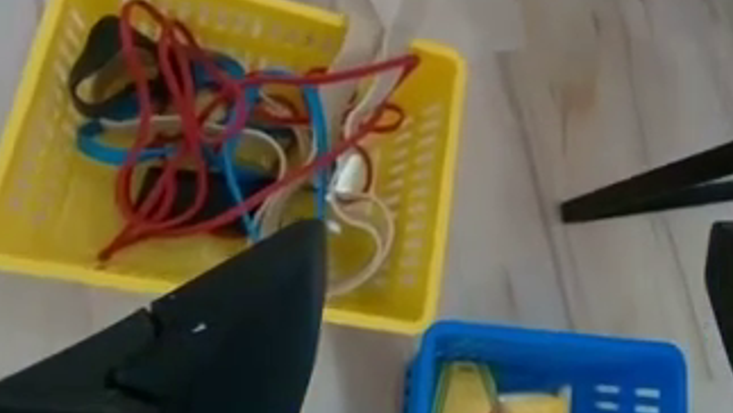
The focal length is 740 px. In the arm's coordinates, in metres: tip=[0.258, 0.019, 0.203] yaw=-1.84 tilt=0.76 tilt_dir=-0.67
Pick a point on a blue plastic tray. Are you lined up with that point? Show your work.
Blue plastic tray: at (622, 373)
Going straight down, the gripper lands at: (291, 327)
Offset right in the image ≈ 0.133 m
Offset up in the image ≈ -0.017 m
Image right, in the arm's axes = (cos(yaw), sin(yaw)) = (cos(-1.84), sin(-1.84)) = (-0.266, -0.964)
Image up, in the arm's axes = (-sin(yaw), cos(yaw)) = (0.964, -0.266)
Move = offset right · image right + offset up · image up = 0.133 · (-0.266, -0.964) + (-0.017) · (0.964, -0.266) = (-0.052, -0.124) m
Goal = tip + move = (0.258, 0.019) + (-0.052, -0.124) = (0.206, -0.105) m
Length of the move = √((-0.052)² + (-0.124)²) = 0.134 m
Lined up (within 0.02 m)? 0.134 ≥ 0.02, so no
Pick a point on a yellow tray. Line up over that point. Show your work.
Yellow tray: at (44, 221)
Going straight down, the gripper lands at: (291, 327)
Offset right in the image ≈ -0.094 m
Offset up in the image ≈ 0.033 m
Image right, in the arm's axes = (cos(yaw), sin(yaw)) = (cos(-1.84), sin(-1.84)) = (-0.266, -0.964)
Image up, in the arm's axes = (-sin(yaw), cos(yaw)) = (0.964, -0.266)
Move = offset right · image right + offset up · image up = -0.094 · (-0.266, -0.964) + 0.033 · (0.964, -0.266) = (0.057, 0.082) m
Goal = tip + move = (0.258, 0.019) + (0.057, 0.082) = (0.315, 0.101) m
Length of the move = √(0.057² + 0.082²) = 0.100 m
Already lined up (within 0.02 m)? 0.100 ≥ 0.02, so no
